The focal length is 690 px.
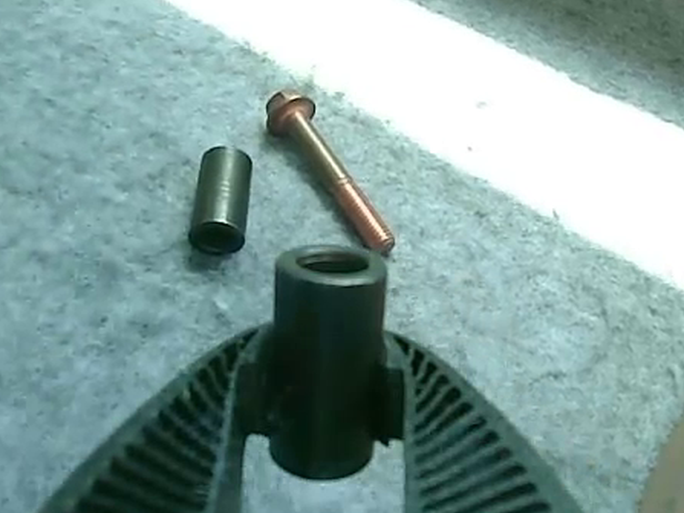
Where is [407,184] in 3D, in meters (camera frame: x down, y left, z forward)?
(-0.028, -0.025, 0.263)

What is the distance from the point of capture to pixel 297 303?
0.109 meters

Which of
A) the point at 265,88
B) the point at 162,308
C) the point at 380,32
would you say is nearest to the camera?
the point at 162,308

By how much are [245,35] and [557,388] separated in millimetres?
199

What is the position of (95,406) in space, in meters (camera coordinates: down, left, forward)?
(0.041, 0.067, 0.193)

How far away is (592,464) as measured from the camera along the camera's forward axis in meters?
0.203

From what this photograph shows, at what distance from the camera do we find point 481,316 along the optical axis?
22.9cm

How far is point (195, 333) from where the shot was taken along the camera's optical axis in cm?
21.1

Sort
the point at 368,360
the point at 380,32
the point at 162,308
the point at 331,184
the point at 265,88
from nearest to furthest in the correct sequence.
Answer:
the point at 368,360
the point at 162,308
the point at 331,184
the point at 265,88
the point at 380,32

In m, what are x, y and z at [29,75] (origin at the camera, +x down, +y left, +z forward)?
(-0.070, 0.121, 0.268)

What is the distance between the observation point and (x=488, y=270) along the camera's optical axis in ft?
0.795

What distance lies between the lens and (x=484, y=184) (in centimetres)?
26.9

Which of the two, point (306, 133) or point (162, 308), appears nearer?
point (162, 308)

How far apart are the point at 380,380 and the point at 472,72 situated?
231mm

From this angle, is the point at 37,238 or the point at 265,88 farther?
the point at 265,88

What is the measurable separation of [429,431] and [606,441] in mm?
132

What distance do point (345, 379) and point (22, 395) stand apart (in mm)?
120

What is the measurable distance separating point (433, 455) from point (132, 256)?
15.5 cm

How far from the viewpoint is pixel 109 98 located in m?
0.267

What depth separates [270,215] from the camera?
0.243m

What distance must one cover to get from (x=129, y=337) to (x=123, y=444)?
0.396ft

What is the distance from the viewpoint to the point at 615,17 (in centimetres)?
36.5
